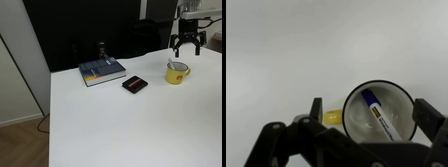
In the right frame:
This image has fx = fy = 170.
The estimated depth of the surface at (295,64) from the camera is 31.4 cm.
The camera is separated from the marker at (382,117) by 23.4 cm.
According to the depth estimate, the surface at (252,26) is 32.3 cm from the camera.
